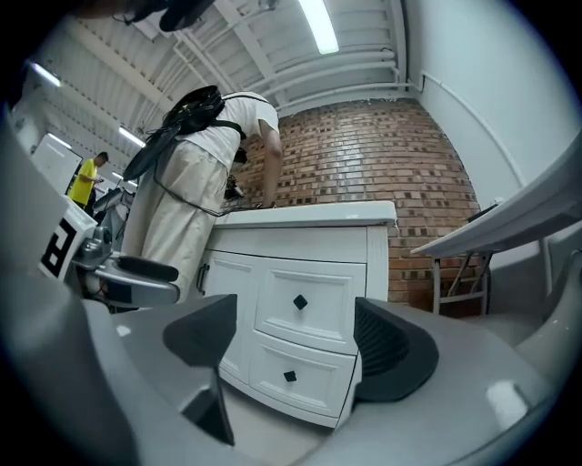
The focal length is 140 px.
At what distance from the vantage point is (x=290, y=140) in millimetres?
1244

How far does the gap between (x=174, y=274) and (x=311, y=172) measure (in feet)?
3.41

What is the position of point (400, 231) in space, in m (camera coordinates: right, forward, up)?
(0.597, 0.643, -0.007)

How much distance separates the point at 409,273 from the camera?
0.57 metres

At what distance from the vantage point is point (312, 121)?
1.21 meters

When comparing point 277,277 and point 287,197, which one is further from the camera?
point 287,197

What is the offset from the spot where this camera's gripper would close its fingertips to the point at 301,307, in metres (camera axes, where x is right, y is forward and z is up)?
(0.029, 0.200, -0.132)

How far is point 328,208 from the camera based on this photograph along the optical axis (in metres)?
0.33

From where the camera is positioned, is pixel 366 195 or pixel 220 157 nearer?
pixel 220 157

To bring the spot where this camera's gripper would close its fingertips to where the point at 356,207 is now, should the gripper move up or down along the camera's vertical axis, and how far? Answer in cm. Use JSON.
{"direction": "up", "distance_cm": 10.8}

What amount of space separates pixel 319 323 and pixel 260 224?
12.62 inches

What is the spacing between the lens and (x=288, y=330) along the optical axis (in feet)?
1.02

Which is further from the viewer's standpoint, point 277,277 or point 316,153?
point 316,153

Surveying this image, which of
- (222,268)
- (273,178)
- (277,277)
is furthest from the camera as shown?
(273,178)

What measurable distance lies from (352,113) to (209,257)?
5.349 ft

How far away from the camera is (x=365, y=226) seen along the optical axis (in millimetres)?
313

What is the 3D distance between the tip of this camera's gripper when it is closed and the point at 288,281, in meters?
0.26

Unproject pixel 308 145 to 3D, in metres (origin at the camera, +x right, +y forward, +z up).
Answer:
(0.148, 1.114, 0.766)

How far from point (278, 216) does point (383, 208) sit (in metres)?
0.27

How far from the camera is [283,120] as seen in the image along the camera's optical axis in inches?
56.73

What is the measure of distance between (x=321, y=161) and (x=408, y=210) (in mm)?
708

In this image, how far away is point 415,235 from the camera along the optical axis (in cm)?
60.2

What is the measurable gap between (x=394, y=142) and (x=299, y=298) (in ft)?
3.92

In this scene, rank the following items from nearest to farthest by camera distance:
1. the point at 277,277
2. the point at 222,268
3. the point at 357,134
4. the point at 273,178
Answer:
the point at 277,277
the point at 222,268
the point at 273,178
the point at 357,134

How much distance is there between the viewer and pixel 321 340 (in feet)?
0.90

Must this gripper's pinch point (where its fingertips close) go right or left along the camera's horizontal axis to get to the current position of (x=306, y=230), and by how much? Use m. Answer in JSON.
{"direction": "right", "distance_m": 0.045}

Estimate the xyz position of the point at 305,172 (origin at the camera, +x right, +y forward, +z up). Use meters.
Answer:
(0.101, 1.034, 0.458)
